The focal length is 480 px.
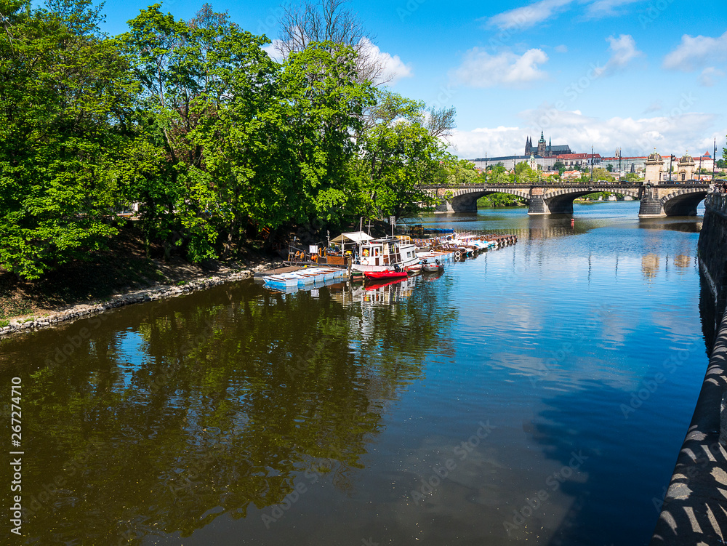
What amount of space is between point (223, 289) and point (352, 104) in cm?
2456

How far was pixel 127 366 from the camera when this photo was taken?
19969 mm

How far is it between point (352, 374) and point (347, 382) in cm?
81

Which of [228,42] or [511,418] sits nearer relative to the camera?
[511,418]

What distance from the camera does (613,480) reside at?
11625mm

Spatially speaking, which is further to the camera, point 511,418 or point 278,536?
point 511,418

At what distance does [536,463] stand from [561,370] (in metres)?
7.03

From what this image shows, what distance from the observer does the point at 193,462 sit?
41.8 ft

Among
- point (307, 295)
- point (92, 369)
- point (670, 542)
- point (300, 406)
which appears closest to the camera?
point (670, 542)

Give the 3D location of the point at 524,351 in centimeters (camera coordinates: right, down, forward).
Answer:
(691, 337, 2080)

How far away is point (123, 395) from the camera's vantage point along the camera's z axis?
55.9 ft

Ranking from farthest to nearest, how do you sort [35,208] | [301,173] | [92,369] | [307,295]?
[301,173], [307,295], [35,208], [92,369]

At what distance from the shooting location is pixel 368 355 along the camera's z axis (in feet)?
69.3

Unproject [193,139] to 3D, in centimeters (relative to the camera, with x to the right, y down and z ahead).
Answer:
(-1199, -939, 3422)

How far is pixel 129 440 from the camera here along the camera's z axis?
14.0 meters

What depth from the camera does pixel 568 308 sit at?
1111 inches

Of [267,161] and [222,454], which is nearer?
[222,454]

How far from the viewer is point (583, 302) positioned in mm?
29641

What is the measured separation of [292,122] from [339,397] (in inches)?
1270

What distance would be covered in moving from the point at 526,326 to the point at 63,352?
71.6ft

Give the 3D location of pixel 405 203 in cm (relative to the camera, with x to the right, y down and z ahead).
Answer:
(556, -928, 6444)

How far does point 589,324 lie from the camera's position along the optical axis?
24.8 m

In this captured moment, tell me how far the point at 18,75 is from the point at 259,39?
17330 millimetres
